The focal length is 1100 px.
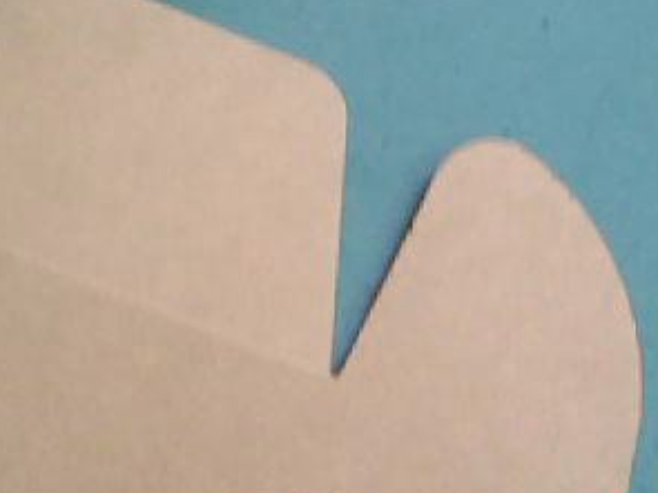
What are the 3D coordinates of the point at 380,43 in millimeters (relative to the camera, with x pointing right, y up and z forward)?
(17, 68, 377)

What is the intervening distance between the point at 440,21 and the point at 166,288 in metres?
0.13

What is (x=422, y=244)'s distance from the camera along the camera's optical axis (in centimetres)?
36.4

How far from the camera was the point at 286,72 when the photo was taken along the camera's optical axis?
1.216ft

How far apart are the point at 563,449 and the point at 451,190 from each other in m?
0.09

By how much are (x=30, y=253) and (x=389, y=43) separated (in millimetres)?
138

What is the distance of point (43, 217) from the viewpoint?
0.35m

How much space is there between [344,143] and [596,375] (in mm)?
112

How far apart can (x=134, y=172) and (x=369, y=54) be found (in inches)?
3.48

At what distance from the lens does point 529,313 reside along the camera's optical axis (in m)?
0.36

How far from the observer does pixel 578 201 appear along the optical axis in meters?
0.37

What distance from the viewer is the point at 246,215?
0.36 meters

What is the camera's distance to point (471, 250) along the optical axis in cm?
36.5

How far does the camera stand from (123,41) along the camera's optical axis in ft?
1.20

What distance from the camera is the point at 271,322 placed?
35.3cm

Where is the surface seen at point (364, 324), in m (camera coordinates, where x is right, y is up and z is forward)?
(0.012, -0.025, 0.357)

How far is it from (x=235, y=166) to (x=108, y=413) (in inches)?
3.56

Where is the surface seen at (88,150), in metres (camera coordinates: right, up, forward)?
(-0.079, 0.031, 0.358)
